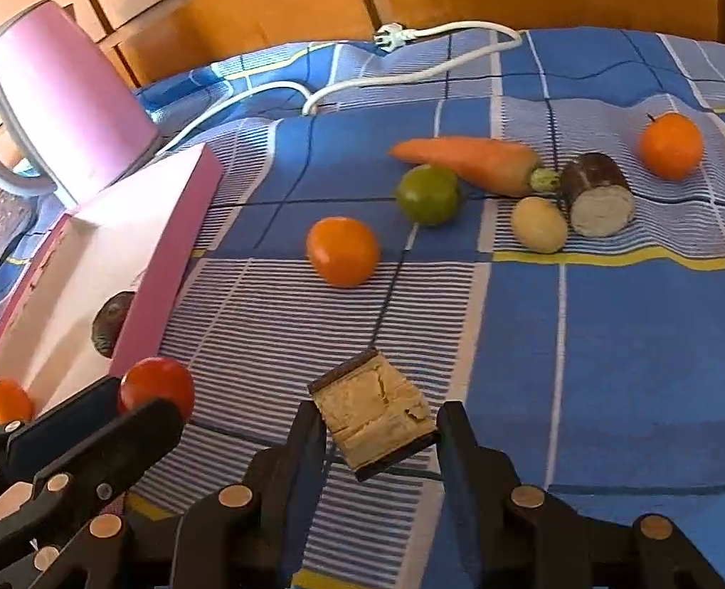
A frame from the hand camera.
How far does the spot at pixel [87, 58] lie from the point of view of this shot?
A: 0.702 m B: 0.344 m
B

Please tell me the depth of the spot at pixel [455, 250] as seen from the camera.
A: 0.215 m B: 0.105 m
A

Give me the difference in range between the spot at pixel [137, 55] and the spot at pixel [210, 232], the first being farther.
A: 0.217 m B: 0.347 m
A

Pick the nearer of the spot at pixel [317, 55] and the spot at pixel [218, 283].
A: the spot at pixel [317, 55] B: the spot at pixel [218, 283]
B

At what distance from the camera does the spot at pixel [351, 431] appear?
A: 0.108 m B: 0.194 m C: 0.624 m D: 0.348 m
A

what is distance between the spot at pixel [87, 58] and the spot at pixel [137, 55]
A: 0.109 m B: 0.196 m C: 0.061 m
B

